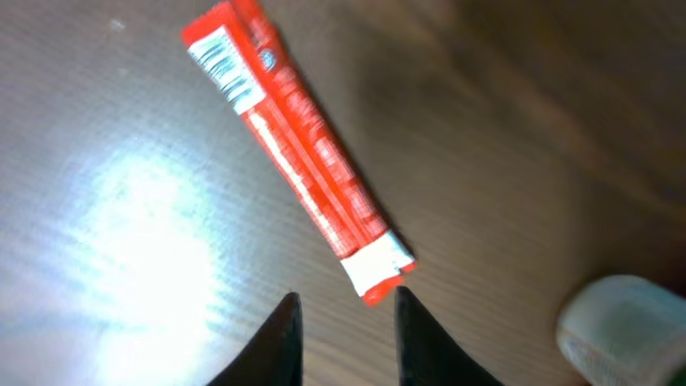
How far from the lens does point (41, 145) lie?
147 millimetres

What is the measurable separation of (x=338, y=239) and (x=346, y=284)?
3.0 cm

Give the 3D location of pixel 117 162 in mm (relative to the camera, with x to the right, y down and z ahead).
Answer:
(-99, -13, 154)

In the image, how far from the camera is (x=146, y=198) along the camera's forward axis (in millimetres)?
160

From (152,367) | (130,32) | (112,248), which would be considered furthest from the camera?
(152,367)

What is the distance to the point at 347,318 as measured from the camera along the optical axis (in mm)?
194

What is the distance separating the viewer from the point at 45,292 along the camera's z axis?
0.165 metres

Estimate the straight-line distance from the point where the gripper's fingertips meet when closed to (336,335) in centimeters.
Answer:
11.1

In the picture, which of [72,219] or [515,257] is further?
[515,257]

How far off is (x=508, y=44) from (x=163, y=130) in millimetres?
164

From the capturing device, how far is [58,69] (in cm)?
14.0

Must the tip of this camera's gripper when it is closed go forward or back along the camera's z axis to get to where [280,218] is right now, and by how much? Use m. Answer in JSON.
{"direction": "forward", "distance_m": 0.077}

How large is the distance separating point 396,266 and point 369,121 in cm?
7.9

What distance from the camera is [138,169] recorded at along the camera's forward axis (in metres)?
0.156

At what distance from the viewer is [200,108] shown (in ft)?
0.500

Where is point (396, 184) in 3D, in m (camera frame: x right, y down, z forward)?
(0.028, -0.003, 0.176)

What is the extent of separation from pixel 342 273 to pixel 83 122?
0.139 meters

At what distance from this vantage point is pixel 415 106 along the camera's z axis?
166 millimetres

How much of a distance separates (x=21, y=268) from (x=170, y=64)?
11.9cm

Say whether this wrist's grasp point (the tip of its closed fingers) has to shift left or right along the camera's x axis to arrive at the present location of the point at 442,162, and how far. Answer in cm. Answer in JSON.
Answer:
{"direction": "right", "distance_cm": 5.2}

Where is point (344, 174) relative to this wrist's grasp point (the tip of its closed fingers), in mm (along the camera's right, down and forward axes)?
(2, -43, 69)

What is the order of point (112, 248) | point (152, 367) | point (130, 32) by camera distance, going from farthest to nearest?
point (152, 367) → point (112, 248) → point (130, 32)

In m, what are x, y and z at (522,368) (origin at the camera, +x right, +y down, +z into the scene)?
(0.119, 0.115, 0.224)

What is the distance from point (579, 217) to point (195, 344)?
225mm

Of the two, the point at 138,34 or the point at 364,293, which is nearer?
the point at 138,34

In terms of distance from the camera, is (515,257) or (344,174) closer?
(344,174)

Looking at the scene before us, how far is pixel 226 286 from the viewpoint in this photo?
0.584 ft
